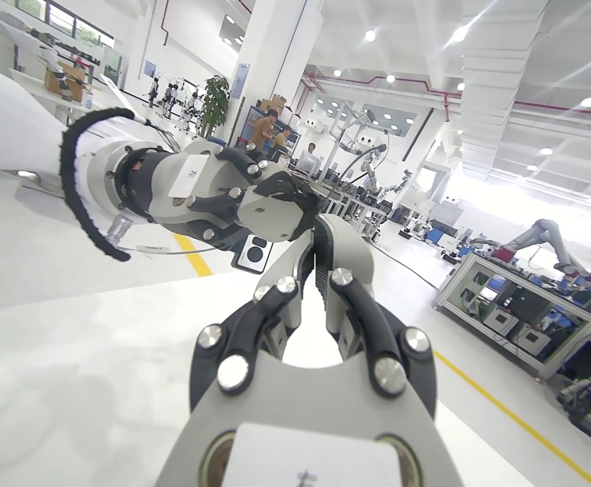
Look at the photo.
Give the depth of pixel (x=86, y=303) relative to the camera.
Options: 0.32 metres | 0.70 metres | 1.52 metres | 3.31 metres
-> 0.32 metres
Pixel (x=554, y=136): less than 8 metres from camera?
Options: Yes | No
-> Yes
If I'm looking through this camera, how far away is pixel (x=506, y=168)?
Options: 5.57 metres | 9.75 metres
-> 5.57 metres
Say how far pixel (x=554, y=136) is from pixel (x=231, y=158).
Options: 7.00 metres | 3.98 metres | 2.26 metres
-> 7.00 metres
What's the depth to pixel (x=216, y=265)?
Options: 1.63 metres | 0.96 metres | 0.57 metres | 0.34 metres
-> 1.63 metres
What depth would a depth sensor at the camera report for pixel (x=257, y=361)?
Options: 0.20 metres | 0.03 metres | 0.11 metres | 0.06 metres
-> 0.06 metres
